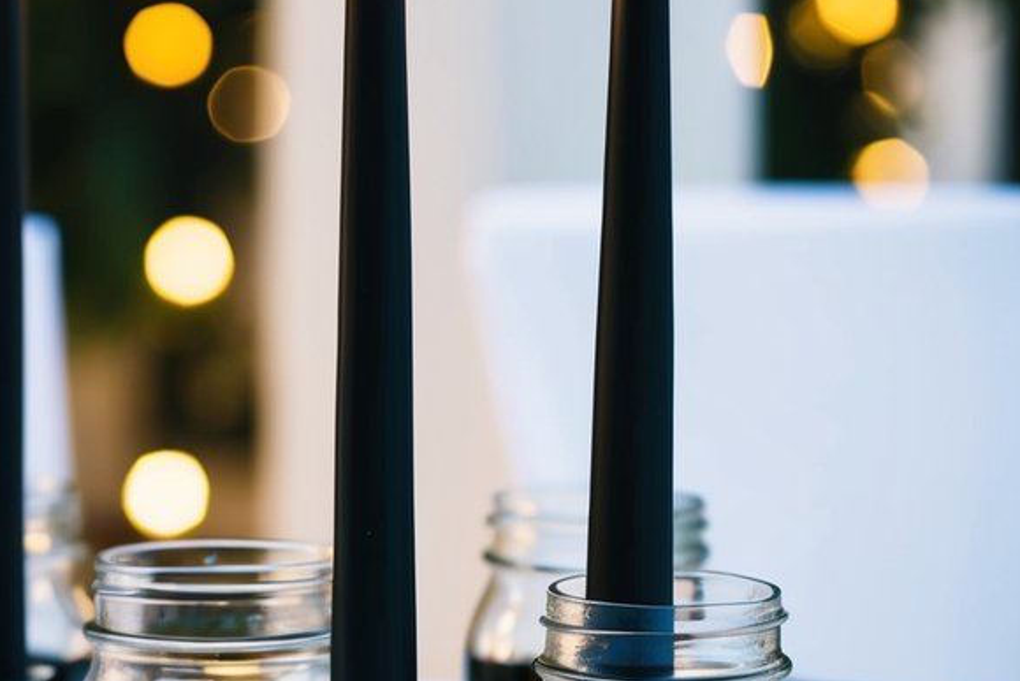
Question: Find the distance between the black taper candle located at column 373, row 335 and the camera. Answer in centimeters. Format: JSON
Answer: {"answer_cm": 93.2}

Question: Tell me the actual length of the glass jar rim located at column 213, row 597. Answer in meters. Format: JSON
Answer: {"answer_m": 0.068}

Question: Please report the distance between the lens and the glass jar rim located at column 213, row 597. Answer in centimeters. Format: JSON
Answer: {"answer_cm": 102.3}

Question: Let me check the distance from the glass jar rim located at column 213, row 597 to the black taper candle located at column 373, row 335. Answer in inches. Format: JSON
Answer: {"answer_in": 4.9}

